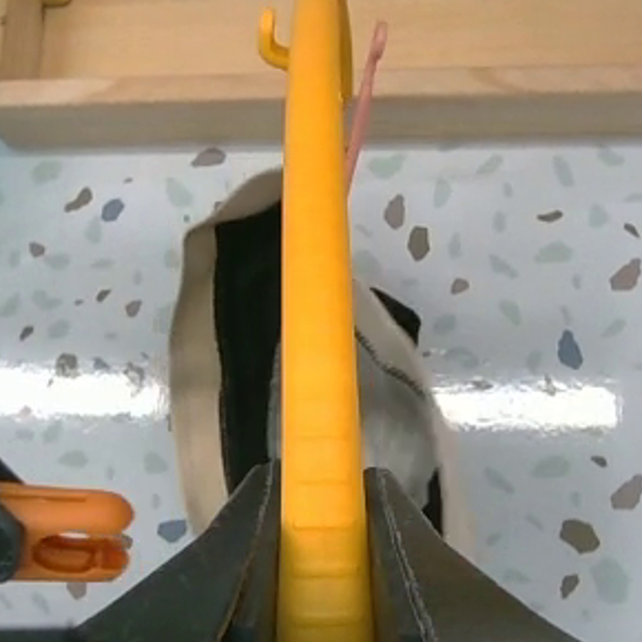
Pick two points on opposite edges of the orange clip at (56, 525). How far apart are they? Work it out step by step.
Actual size: about 2.0 cm
Opposite edges: (54, 578), (58, 487)
Apparent size = sqrt((58 - 54)^2 + (578 - 487)^2) = 91 px
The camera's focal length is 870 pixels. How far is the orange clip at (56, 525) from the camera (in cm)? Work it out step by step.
Distance from the camera = focal length * actual size / apparent size = 870 * 2.0 / 91 = 19.1 cm
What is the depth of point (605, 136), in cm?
49.6
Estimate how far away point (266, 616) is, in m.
0.094
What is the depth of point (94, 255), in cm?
51.6
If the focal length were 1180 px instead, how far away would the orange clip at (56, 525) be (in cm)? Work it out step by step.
Distance from the camera = focal length * actual size / apparent size = 1180 * 2.0 / 91 = 25.9 cm
